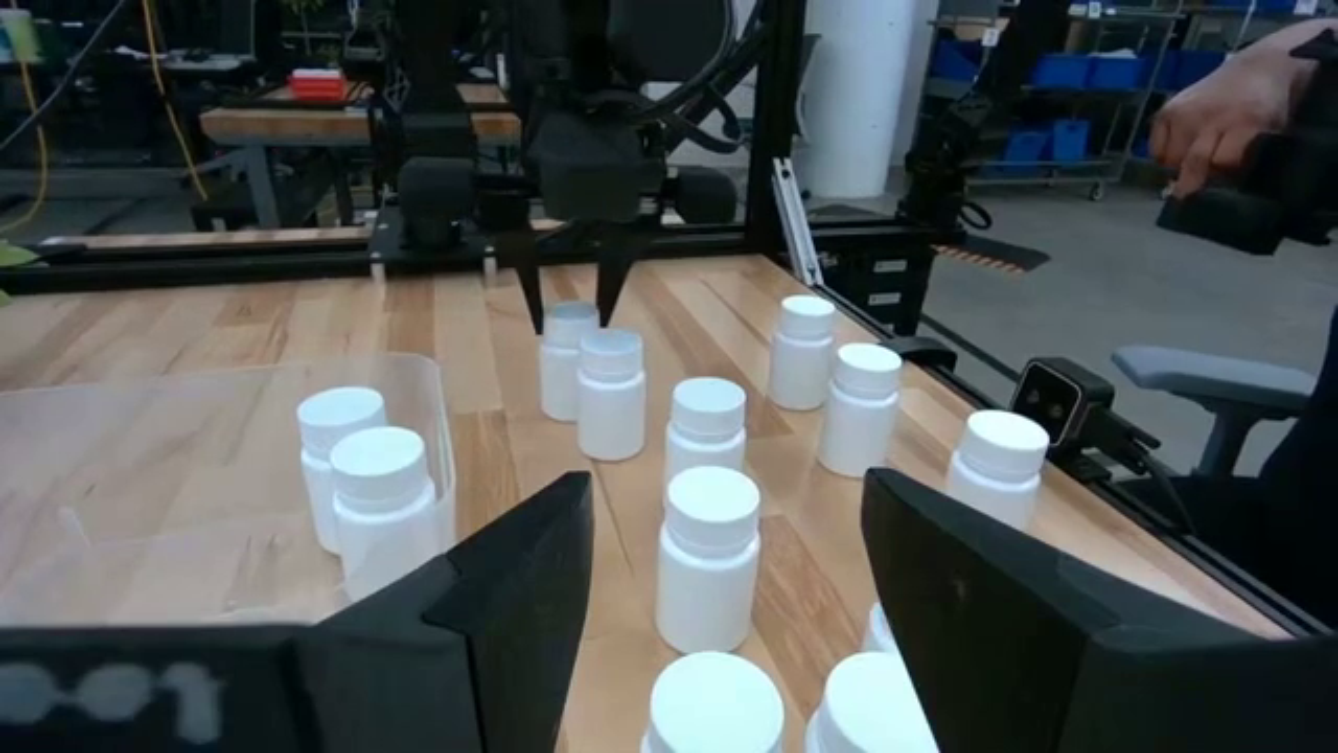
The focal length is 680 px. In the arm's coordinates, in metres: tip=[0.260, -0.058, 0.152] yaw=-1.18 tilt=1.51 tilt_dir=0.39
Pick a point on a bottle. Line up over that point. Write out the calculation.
Bottle: pixel (862, 400)
Where the gripper would land: below the picture
Gap right in the picture: about 0.096 m
Gap up in the picture: about 0.245 m
Picture right, in the arm's axes = (cos(yaw), sin(yaw)) = (cos(-1.18), sin(-1.18)) = (0.381, -0.925)
Picture up, in the arm's axes = (-sin(yaw), cos(yaw)) = (0.925, 0.381)
Move = gap right * picture right + gap up * picture up = 0.096 * (0.381, -0.925) + 0.245 * (0.925, 0.381) = (0.263, 0.005) m
Goal = tip + move = (0.260, -0.058) + (0.263, 0.005) = (0.523, -0.053) m
Length of the move = sqrt(0.263^2 + 0.005^2) = 0.263 m
Already lined up (within 0.02 m)? 0.263 >= 0.02, so no
